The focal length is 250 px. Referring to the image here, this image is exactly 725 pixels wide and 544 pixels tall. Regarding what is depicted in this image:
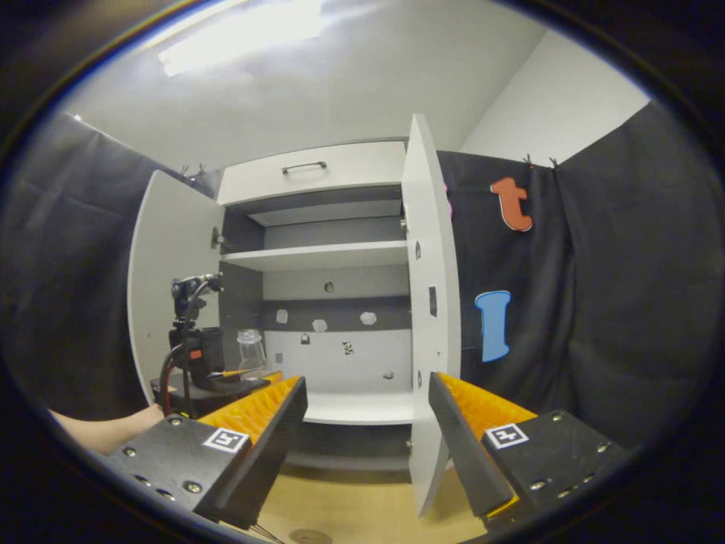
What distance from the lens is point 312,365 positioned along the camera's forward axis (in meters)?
0.764

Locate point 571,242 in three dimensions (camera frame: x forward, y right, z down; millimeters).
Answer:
(817, 983, -165)

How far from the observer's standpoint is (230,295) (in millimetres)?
587

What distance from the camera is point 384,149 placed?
0.543 metres

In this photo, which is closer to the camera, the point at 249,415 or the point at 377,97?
the point at 249,415

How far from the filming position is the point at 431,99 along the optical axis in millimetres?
1479

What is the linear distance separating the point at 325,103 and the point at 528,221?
5.726 feet

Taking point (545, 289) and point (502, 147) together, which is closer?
point (545, 289)

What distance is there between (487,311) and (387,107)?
75.87 inches

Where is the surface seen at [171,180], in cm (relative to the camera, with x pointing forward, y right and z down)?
(33.3, -37.9, -20.9)

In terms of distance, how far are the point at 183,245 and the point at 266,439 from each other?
484mm

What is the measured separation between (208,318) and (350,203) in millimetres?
501

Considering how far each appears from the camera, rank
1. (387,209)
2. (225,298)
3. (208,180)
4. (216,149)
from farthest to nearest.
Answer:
1. (216,149)
2. (208,180)
3. (387,209)
4. (225,298)

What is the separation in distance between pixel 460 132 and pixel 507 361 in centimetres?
238.7

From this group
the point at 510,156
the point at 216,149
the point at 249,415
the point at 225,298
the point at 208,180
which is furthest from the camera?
the point at 216,149

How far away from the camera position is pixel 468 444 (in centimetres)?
6.6

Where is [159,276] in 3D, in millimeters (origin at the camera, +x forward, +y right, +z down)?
(327, -371, 7)

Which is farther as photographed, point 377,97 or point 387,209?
point 377,97

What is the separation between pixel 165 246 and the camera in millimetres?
341

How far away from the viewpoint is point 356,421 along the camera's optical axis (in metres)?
0.479

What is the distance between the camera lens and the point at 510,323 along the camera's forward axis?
2.613ft

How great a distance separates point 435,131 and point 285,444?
263.3 cm

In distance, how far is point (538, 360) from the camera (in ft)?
2.521
